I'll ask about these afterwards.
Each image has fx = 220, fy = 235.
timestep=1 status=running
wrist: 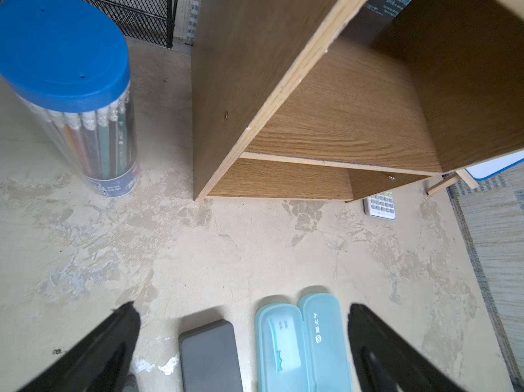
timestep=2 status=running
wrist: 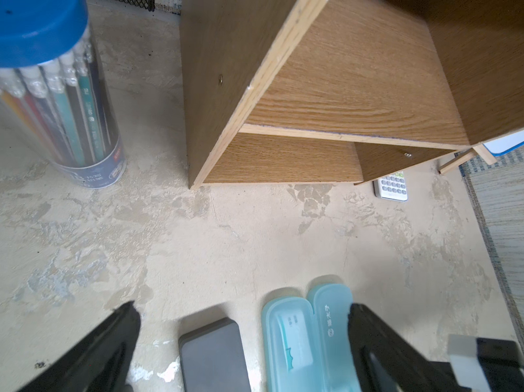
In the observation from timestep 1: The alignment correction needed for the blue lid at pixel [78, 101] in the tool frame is 9.6 cm left and 7.4 cm up.
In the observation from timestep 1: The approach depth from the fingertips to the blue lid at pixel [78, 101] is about 7.2 cm.
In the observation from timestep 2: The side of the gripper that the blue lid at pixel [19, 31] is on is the left.
